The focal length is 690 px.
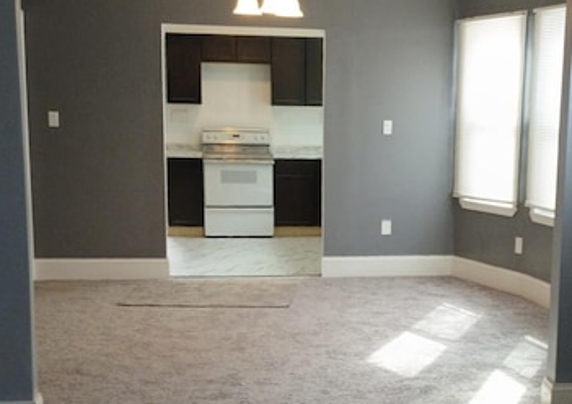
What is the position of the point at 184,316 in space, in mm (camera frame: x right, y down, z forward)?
(-714, 814, 4982)

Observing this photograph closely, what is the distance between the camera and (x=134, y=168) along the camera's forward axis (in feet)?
19.4

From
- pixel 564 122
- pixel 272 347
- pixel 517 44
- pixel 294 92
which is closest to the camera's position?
pixel 564 122

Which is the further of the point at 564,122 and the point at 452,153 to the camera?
the point at 452,153

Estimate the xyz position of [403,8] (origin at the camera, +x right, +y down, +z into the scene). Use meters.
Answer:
(1.00, -1.64, 5.84)

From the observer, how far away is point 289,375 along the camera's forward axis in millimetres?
3899

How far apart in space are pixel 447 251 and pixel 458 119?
1169 millimetres

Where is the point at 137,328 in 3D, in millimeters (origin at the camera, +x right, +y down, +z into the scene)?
(-994, 848, 4737)

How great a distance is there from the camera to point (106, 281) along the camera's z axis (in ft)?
19.5

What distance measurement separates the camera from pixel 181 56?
754 cm

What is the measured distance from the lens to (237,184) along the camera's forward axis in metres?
7.70

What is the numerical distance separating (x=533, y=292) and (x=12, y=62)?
4036 mm

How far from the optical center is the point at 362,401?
356cm

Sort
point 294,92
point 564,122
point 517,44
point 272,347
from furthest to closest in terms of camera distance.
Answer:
point 294,92 → point 517,44 → point 272,347 → point 564,122

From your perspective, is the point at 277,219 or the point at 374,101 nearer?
the point at 374,101

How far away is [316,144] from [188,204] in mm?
1694

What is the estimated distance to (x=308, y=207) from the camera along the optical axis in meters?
8.08

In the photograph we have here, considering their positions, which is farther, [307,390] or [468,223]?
[468,223]

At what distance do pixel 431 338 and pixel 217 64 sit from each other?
15.5 feet

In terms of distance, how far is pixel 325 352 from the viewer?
426cm

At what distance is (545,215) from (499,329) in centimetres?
100

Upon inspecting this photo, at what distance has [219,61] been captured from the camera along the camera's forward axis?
7.55m

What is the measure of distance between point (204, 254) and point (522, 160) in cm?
320
